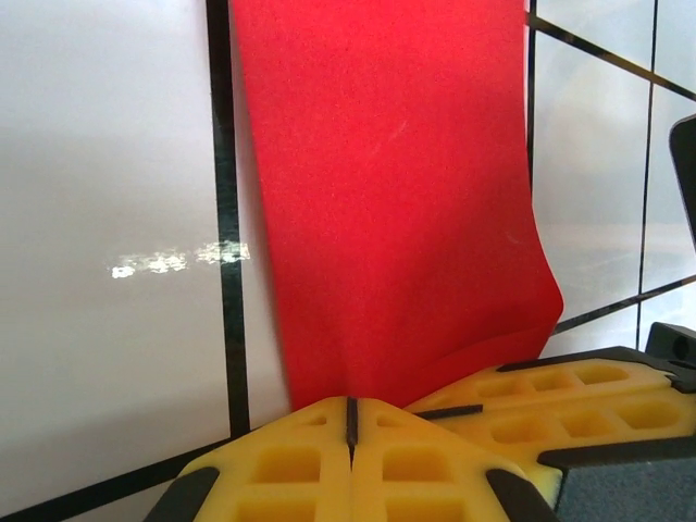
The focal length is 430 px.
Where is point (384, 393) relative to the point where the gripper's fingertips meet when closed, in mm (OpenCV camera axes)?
(8, -3, 10)

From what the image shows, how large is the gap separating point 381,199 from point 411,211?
10 mm

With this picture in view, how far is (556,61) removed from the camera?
0.14 m

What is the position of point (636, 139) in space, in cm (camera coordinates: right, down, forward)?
(12.6, -5.4, 18.5)

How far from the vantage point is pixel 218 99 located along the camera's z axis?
0.07 meters

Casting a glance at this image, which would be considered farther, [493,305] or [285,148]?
[493,305]

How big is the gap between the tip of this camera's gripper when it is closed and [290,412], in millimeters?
14

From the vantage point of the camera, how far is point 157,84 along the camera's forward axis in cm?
6.8

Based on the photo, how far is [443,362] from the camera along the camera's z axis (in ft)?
0.38

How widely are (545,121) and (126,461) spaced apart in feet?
0.48

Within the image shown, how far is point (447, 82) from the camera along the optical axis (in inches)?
4.26

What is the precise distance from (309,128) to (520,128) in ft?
0.24

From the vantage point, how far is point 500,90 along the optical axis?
0.12 meters

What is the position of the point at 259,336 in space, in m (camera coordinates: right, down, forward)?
(-0.017, 0.014, 0.083)

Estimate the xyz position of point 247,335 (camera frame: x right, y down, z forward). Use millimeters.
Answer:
(-19, 14, 81)

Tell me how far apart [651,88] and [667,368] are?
5.93 inches

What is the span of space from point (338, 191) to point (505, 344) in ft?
0.25

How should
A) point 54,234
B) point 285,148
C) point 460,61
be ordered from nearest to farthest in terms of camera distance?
1. point 54,234
2. point 285,148
3. point 460,61

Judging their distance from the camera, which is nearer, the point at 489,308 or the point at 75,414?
the point at 75,414

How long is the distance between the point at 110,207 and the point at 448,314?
8.4 centimetres

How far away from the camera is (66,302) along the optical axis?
6.3 centimetres

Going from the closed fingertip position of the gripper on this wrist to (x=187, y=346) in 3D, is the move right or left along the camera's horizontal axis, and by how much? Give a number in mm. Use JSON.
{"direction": "left", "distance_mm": 29}

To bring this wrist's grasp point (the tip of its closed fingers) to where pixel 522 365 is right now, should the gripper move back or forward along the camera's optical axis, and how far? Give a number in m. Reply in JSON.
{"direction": "forward", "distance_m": 0.023}

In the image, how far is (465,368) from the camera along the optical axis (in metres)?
0.12

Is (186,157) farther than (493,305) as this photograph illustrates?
No

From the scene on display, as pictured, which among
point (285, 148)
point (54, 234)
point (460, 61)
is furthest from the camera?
point (460, 61)

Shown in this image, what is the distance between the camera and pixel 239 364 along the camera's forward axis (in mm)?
81
